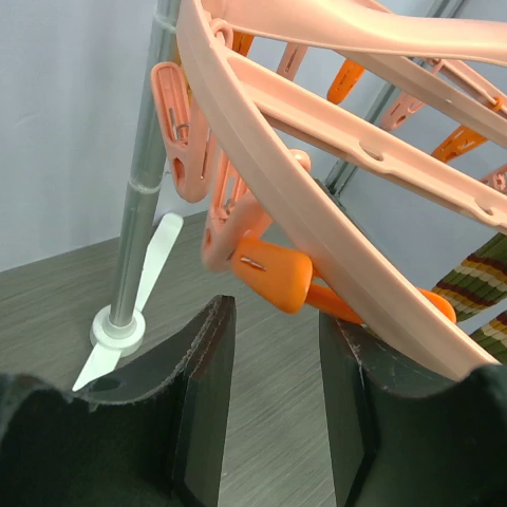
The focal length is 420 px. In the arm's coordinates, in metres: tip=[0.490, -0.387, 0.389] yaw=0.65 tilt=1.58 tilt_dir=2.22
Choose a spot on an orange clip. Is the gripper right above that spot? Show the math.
Orange clip: pixel (276, 281)
Where the gripper would land: (161, 496)
Gap right in the image ≈ -0.012 m, ignoring height (the point only appears right of the landing spot because of the viewpoint)
Gap up in the image ≈ -0.016 m, ignoring height (the point only appears above the landing spot because of the viewpoint)
Image right, in the arm's axes = (cos(yaw), sin(yaw)) = (cos(0.65), sin(0.65)) = (0.796, 0.605)
Image up, in the arm's axes = (-sin(yaw), cos(yaw)) = (-0.605, 0.796)
Move = gap right · image right + gap up · image up = -0.012 · (0.796, 0.605) + (-0.016) · (-0.605, 0.796) = (0.000, -0.020) m
Goal = tip + move = (0.490, -0.387) + (0.000, -0.020) = (0.490, -0.407) m
Distance to move = √(0.000² + (-0.020)²) = 0.02000 m
Lined up (within 0.02 m)? 0.02000 ≥ 0.02, so no
